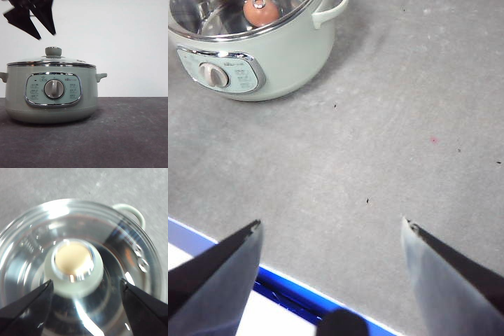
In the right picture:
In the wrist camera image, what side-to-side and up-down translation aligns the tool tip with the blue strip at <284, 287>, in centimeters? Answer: left by 6.4; down by 20.3
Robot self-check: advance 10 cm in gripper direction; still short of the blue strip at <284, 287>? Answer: yep
